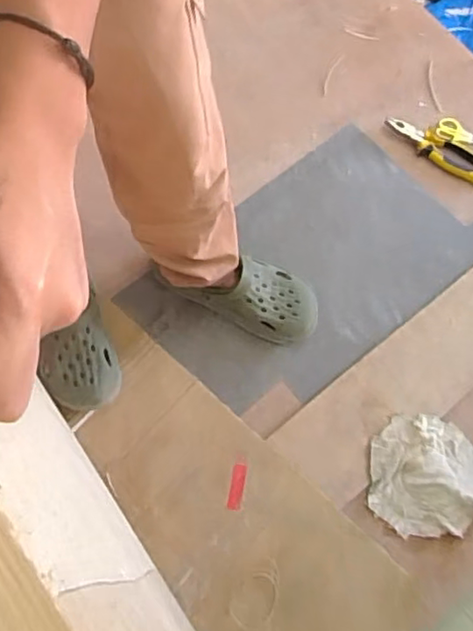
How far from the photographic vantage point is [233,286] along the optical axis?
99.3 cm

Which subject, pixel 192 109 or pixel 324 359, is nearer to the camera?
pixel 192 109

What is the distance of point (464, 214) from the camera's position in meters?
1.158

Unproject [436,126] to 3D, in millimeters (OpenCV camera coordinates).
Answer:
(382, -361, 1211)

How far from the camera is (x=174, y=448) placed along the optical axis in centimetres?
97.0

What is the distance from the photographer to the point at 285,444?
97.0 centimetres

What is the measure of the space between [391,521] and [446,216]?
1.769ft

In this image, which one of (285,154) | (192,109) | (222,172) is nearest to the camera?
(192,109)

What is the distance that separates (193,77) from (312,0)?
0.858 metres

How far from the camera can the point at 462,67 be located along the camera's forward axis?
1.294 m

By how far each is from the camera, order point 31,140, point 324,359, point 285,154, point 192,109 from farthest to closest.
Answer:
point 285,154, point 324,359, point 192,109, point 31,140

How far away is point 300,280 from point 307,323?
7.5cm

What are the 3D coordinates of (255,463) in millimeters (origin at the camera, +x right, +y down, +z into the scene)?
(27, 216, 958)

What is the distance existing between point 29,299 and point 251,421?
0.784 m

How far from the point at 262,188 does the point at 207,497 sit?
1.766 feet

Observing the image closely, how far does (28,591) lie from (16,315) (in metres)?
0.087

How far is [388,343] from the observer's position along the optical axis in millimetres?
1048

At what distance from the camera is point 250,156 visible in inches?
46.20

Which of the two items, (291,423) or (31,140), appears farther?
(291,423)

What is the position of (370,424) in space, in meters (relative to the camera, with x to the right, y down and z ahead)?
(0.203, 0.164, 0.990)

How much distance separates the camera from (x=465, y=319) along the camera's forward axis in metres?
1.066

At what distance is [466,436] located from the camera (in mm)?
1012

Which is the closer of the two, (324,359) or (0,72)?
(0,72)
